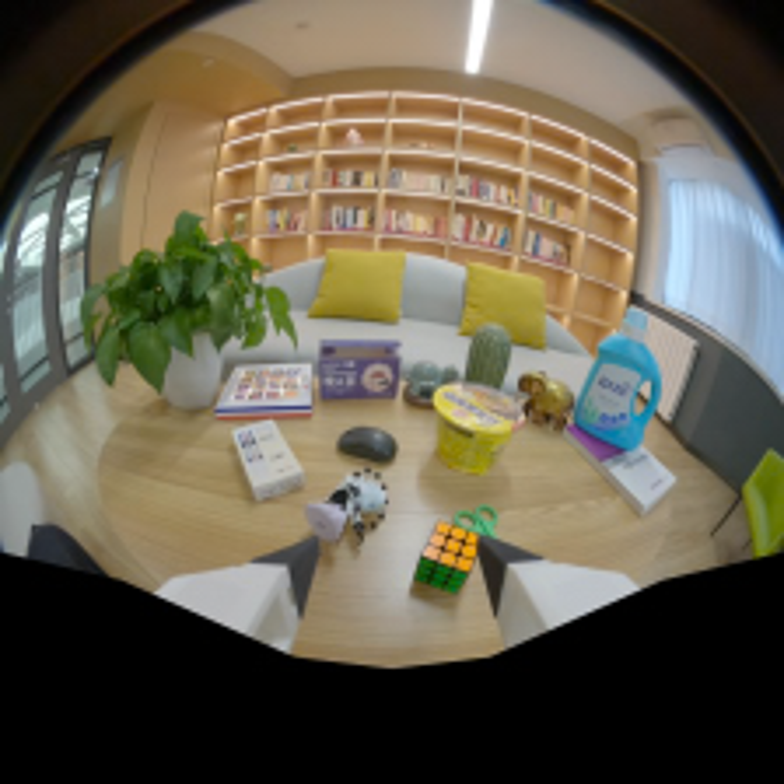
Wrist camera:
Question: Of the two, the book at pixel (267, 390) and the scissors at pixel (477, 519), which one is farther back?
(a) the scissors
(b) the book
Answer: b

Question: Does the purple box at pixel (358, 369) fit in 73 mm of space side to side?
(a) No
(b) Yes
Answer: a

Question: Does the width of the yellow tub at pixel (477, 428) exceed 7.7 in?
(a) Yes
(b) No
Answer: b

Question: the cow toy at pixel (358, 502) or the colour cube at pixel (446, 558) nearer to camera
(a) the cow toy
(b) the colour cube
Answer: b

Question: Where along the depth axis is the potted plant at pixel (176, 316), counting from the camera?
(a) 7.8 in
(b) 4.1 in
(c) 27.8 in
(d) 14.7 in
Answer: d

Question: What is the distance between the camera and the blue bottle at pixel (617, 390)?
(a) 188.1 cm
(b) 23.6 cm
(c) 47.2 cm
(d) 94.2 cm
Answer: c

